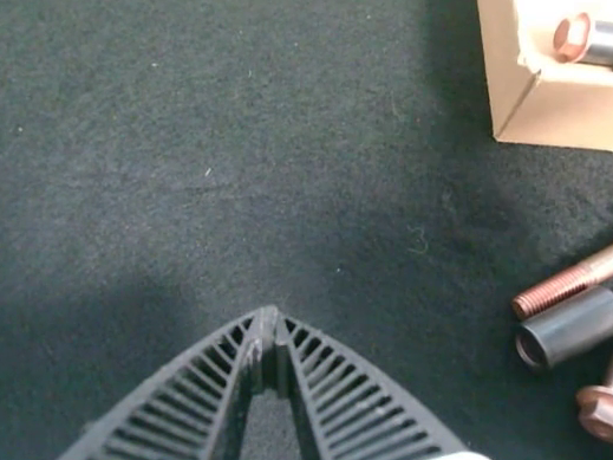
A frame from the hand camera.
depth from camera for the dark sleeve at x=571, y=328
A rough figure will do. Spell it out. One hundred sixty-five millimetres.
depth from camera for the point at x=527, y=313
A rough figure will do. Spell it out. One hundred seventy-three millimetres.
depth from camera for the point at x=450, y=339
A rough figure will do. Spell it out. One hundred seventy-five millimetres.
